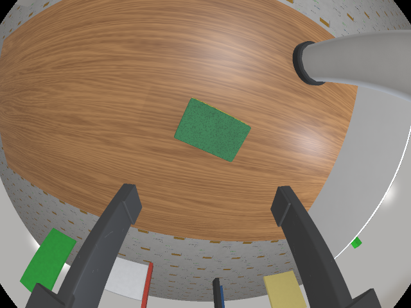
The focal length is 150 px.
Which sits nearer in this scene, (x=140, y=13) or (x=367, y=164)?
(x=140, y=13)

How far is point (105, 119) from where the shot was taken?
24.2cm

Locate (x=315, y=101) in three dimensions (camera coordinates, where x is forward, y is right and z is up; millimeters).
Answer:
(242, 226, 108)

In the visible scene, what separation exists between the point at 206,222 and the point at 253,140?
22.9 centimetres

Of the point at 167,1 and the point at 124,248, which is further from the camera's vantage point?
the point at 124,248

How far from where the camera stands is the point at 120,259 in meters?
1.529

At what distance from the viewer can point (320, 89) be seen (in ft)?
0.757

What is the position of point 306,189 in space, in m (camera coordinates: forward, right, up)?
(0.328, 0.263, -0.092)

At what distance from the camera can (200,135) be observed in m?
0.226

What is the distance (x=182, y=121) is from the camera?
0.710 feet

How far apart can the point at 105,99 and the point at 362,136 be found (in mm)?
721

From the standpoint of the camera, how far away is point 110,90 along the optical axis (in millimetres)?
221

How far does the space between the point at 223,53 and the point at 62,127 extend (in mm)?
378

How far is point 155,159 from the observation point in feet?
0.913

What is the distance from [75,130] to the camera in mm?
244

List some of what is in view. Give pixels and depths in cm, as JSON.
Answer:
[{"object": "sponge", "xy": [211, 129], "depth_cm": 22.3}]

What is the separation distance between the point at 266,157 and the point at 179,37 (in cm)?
27.6

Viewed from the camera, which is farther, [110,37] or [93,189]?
[93,189]
